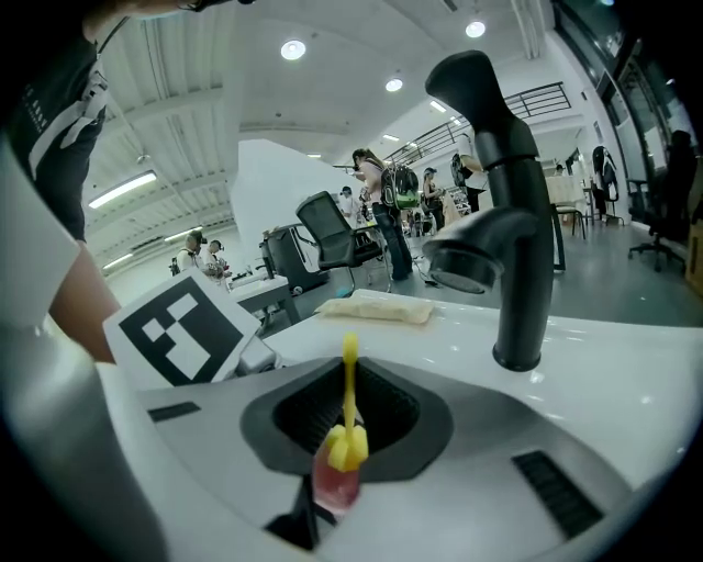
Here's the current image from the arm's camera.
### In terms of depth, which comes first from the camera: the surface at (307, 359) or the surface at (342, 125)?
The surface at (307, 359) is closest.

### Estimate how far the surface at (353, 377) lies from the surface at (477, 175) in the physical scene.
About 1.92 m apart.

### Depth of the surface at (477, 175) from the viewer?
Its depth is about 1.20 m.

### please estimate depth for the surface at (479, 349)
I'd estimate 0.13 m.

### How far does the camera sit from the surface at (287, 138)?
Roughly 5.15 m from the viewpoint.

